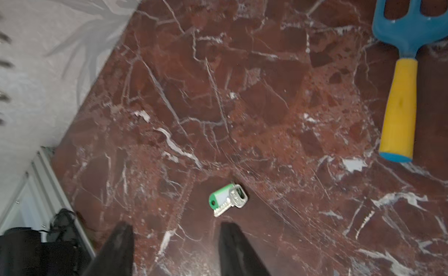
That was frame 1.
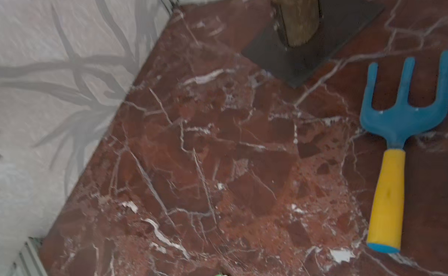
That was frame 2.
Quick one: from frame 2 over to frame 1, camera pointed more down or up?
down

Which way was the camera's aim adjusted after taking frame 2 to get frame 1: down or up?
down

